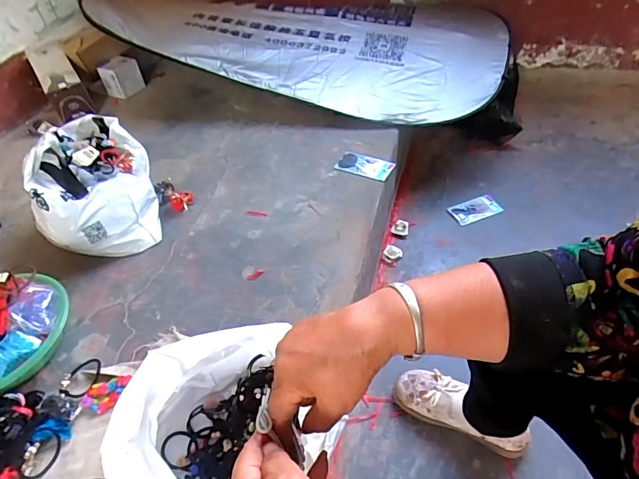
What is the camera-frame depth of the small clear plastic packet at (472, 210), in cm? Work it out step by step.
Opposite edges: (452, 217), (496, 202)
Actual size parallel to the image plane ≈ 12.9 cm
Size in pixels = √((496 - 452)² + (217 - 202)²) = 46 px
Focal length ≈ 420 px
Depth = focal length · actual size / size in pixels = 420 · 12.9 / 46 = 117.8 cm
